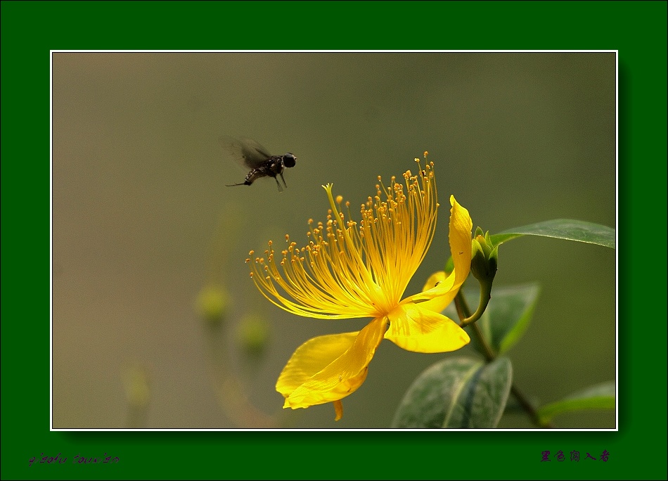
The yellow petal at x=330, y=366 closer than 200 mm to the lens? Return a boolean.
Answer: true
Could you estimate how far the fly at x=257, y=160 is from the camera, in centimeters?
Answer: about 15.8 cm
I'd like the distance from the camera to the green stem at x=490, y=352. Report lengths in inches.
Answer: about 6.0 in
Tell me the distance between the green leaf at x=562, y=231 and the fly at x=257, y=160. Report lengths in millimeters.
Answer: about 51 mm
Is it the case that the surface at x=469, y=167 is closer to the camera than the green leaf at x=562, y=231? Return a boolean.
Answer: false
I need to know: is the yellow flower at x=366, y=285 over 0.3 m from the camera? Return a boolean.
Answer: false
